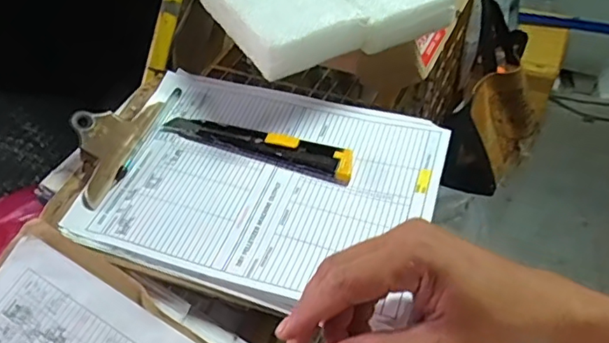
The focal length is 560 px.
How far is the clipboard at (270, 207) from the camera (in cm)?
50.0
